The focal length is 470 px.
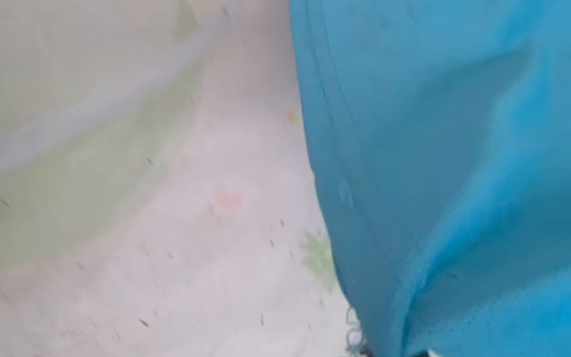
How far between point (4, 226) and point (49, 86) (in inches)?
2.93

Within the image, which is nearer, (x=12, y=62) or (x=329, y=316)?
(x=329, y=316)

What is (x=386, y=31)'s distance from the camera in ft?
0.98

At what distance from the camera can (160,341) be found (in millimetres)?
292

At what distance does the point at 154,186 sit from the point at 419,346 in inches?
6.80

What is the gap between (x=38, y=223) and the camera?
30.2 centimetres

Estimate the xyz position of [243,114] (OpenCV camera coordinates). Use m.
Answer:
(-0.024, -0.039, 0.305)

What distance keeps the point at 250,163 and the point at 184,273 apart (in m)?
0.07

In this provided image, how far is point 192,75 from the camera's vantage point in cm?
30.9

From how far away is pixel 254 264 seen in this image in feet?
0.97

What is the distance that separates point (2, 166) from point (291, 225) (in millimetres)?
160

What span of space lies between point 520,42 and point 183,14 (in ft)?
0.74

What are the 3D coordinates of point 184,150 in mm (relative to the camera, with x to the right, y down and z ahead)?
(-56, -18, 304)

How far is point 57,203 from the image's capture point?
302mm

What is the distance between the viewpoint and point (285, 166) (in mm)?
301

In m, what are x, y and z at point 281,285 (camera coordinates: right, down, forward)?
(0.001, 0.056, 0.292)

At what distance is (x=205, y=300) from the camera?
29.3 cm

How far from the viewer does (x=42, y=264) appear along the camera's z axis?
29.9cm

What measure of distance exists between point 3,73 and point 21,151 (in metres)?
0.05
